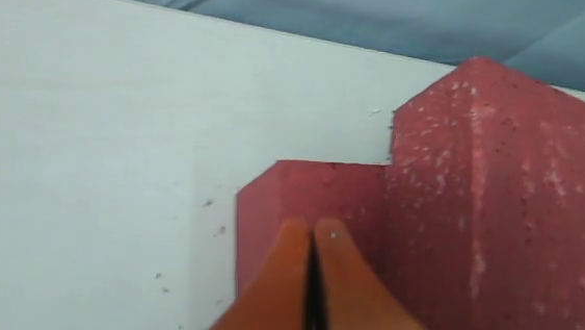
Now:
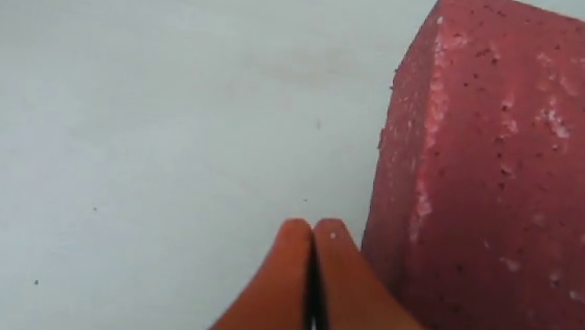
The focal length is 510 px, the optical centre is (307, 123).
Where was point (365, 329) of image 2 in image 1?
on the gripper
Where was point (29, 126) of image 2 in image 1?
out of view
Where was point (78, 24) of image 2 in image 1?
out of view
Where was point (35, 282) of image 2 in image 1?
out of view
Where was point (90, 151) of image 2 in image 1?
out of view
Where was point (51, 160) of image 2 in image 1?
out of view
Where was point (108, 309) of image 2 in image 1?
out of view
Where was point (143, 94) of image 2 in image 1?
out of view
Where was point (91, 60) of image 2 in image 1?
out of view
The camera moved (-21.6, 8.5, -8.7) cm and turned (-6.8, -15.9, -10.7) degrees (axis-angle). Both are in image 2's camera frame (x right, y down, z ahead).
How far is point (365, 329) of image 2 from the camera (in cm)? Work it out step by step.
In image 1: it moves with the camera, so can't triangulate
Depth by eye ≈ 7.3 cm
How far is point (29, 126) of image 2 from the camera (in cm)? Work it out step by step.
In image 1: out of view, so can't triangulate
Depth by eye ≈ 20.6 cm
